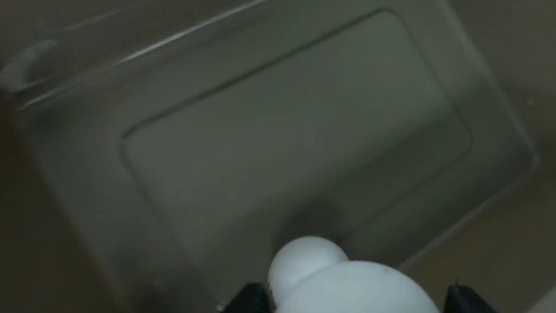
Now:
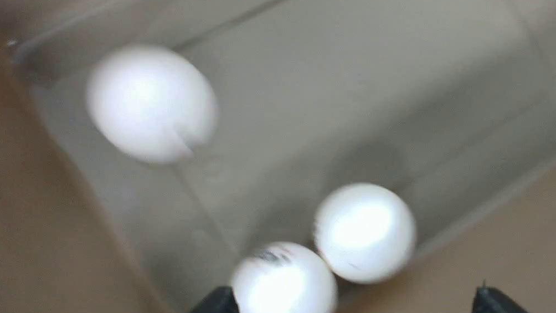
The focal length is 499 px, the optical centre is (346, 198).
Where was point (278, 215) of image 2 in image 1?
[245, 258]
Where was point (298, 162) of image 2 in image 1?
[263, 211]
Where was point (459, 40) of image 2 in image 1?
[397, 108]
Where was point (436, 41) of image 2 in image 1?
[377, 109]
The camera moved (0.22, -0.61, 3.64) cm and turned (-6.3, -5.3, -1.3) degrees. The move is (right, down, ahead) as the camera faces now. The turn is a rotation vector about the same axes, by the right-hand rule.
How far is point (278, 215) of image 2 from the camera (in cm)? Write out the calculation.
Match in image 1: (245, 258)
Lens distortion: small
Without the rotation = (245, 258) rotated by (6.3, 5.3, 1.3) degrees = (292, 201)
Parallax in x = 292 - 278 = 14 px
Pixels from centre = 292 - 346 = -54 px
Depth = (focal length * move right - pixels from centre * move ahead) / parallax = (499 * 0.22 - (-54) * 3.64) / 14 = (109.78 - (-196.56)) / 14 = 306.34 / 14 = 21.9 cm
